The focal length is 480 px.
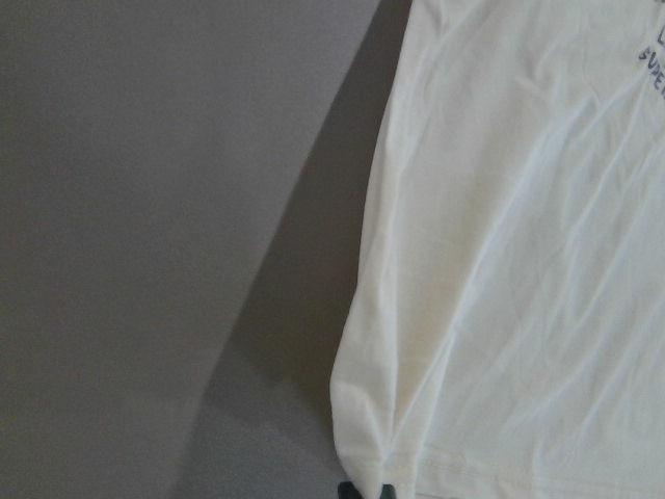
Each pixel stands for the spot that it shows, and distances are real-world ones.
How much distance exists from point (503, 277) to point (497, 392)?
0.184 feet

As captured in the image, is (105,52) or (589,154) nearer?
(105,52)

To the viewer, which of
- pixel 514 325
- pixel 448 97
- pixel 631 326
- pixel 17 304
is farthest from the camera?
pixel 631 326

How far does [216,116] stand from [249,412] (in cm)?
10.6

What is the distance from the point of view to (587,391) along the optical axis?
0.26 m

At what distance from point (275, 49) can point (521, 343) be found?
0.17 meters

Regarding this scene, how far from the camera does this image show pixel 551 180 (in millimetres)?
229

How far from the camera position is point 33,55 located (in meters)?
0.14

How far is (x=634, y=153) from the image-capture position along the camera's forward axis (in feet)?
0.83

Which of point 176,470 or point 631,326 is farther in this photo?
point 631,326

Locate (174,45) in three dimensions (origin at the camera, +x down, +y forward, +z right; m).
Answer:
(-0.065, 0.152, -0.050)

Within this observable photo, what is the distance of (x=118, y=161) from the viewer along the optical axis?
5.86 inches

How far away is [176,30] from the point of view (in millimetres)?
151

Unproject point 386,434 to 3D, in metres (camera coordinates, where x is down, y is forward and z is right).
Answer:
(0.061, 0.162, 0.018)

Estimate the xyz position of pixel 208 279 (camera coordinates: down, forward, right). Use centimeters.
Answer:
(0.9, 16.5, -4.3)

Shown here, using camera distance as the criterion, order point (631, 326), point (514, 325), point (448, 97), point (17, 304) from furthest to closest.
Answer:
point (631, 326) > point (514, 325) > point (448, 97) > point (17, 304)

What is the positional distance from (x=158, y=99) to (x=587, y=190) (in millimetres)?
203

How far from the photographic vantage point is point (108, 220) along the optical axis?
0.15 metres

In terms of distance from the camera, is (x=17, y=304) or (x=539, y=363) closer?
(x=17, y=304)

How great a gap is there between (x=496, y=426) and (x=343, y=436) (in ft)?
0.36

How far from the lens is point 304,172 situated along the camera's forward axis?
0.18 metres

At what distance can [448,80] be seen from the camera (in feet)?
0.65

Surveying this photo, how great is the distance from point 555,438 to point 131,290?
22.4cm
